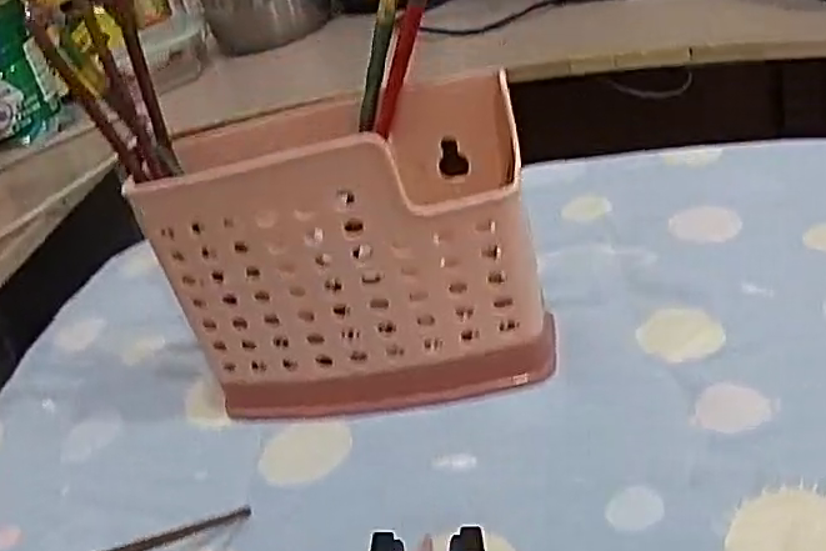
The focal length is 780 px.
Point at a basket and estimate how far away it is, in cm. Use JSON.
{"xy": [345, 269], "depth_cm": 35.6}
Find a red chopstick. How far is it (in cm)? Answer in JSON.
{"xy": [414, 4], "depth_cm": 33.2}
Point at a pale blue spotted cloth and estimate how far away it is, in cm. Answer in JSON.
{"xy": [810, 489], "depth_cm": 29.5}
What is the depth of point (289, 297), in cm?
37.1
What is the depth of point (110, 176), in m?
0.794
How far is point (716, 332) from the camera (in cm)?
38.6
